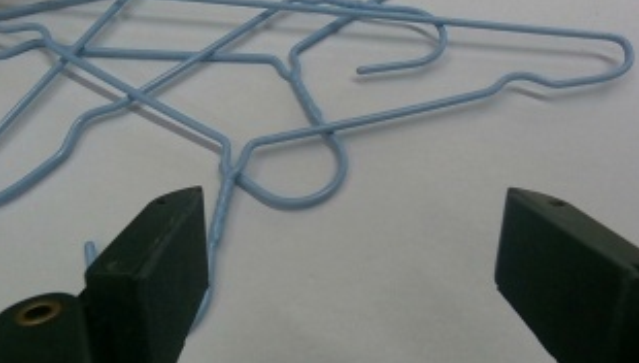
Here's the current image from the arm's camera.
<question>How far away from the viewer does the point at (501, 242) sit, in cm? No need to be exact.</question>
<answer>10</answer>
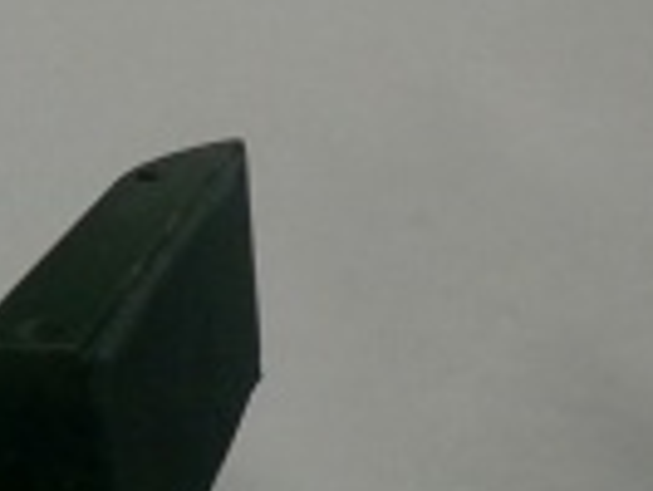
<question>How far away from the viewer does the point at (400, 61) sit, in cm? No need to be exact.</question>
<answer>19</answer>
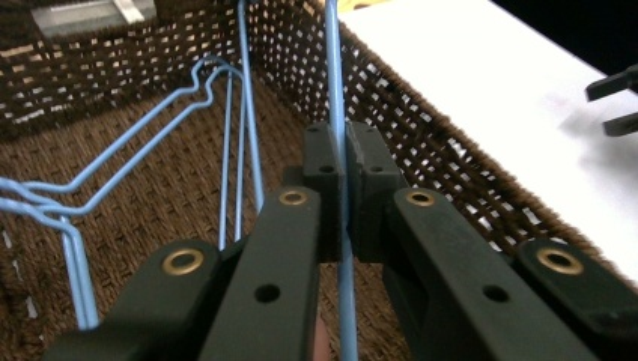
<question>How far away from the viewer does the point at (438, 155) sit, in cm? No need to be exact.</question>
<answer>21</answer>
